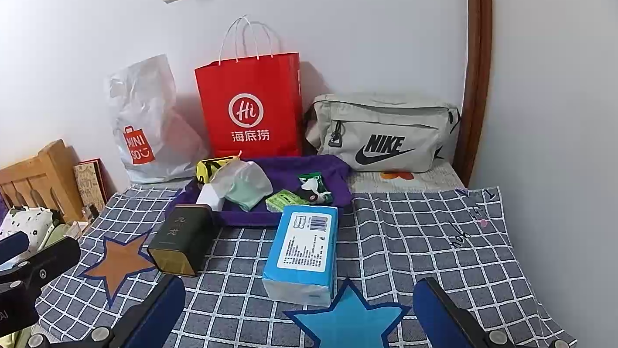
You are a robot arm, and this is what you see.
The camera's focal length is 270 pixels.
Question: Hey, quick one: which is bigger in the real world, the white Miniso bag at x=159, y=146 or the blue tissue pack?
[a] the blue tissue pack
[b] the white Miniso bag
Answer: [b] the white Miniso bag

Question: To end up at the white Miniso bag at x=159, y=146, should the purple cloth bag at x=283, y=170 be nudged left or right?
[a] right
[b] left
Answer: [b] left

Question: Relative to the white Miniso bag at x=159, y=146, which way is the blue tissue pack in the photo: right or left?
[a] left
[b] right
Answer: [b] right

